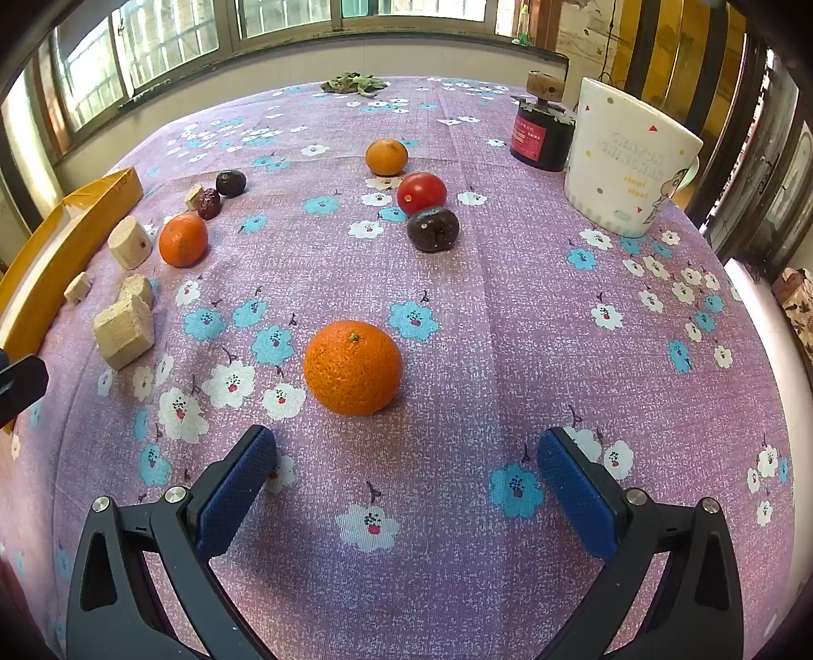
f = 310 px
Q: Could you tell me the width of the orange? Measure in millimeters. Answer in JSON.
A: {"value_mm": 34}
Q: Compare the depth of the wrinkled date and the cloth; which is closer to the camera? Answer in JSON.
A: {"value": "cloth"}
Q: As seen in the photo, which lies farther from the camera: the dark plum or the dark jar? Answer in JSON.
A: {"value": "dark jar"}
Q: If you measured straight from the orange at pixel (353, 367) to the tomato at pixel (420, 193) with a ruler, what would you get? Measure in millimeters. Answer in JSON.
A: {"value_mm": 115}
